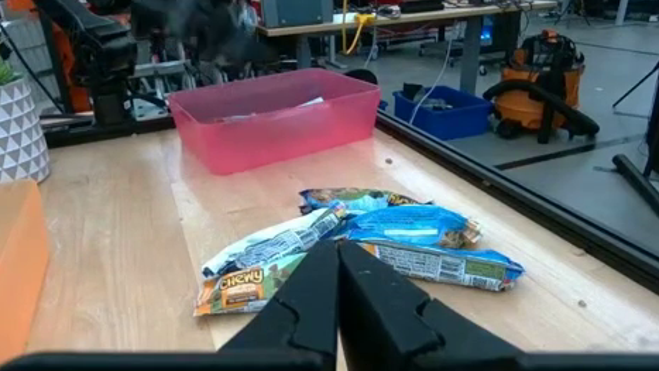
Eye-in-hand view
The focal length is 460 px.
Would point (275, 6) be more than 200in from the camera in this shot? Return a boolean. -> False
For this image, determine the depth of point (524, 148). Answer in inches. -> From the viewpoint of this photo, point (524, 148) is 113.8in away.
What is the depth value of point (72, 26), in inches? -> Point (72, 26) is at a depth of 23.7in.
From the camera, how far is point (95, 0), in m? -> The distance from the camera to point (95, 0) is 0.563m.
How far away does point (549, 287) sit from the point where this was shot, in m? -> The camera is separated from point (549, 287) by 0.353m.
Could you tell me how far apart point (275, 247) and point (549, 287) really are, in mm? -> Measured point to point, point (275, 247) and point (549, 287) are 210mm apart.
